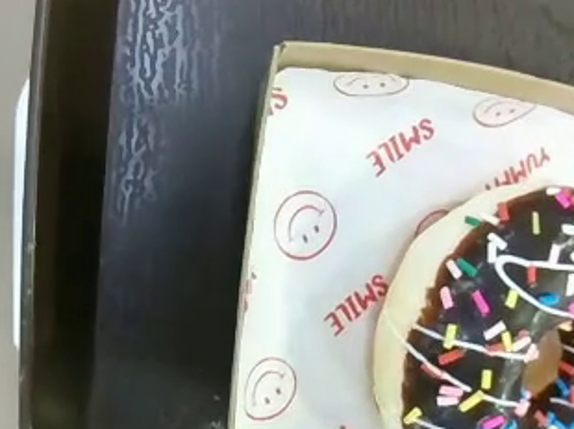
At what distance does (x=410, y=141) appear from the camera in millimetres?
168

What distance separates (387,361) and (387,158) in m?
0.051

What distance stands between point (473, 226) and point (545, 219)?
2.2 centimetres

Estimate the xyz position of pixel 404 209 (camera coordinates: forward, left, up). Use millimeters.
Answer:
(169, -30, 2)

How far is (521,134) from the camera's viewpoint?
0.177 metres

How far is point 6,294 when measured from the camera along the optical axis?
15.41 inches

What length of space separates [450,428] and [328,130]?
82mm

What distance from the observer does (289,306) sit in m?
0.164

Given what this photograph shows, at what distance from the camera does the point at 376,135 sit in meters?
0.166

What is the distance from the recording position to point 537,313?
165 millimetres

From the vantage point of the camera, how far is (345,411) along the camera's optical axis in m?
0.175

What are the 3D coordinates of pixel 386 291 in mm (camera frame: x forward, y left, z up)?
(171, -26, -19)

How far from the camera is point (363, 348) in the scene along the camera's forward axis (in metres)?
0.173

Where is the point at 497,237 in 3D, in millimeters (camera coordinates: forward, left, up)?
(162, -53, -5)

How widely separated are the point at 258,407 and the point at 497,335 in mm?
64

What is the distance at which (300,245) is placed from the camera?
0.163 metres
